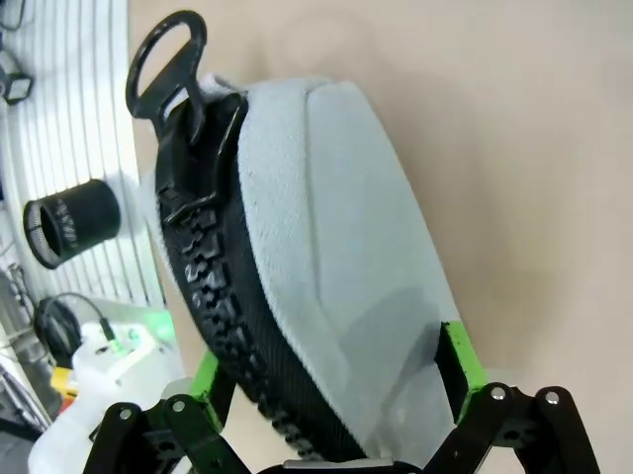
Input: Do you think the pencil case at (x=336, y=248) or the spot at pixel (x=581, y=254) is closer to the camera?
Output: That's the pencil case at (x=336, y=248).
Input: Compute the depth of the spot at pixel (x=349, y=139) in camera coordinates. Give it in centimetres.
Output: Close to 11.1 cm.
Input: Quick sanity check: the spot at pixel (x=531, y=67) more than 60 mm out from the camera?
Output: yes
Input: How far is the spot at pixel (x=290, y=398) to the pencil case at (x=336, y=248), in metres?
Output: Around 0.045 m, point to point.
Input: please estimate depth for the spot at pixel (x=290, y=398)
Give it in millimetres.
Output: 92 mm, roughly.
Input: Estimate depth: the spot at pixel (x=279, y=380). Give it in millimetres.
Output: 91 mm from the camera.
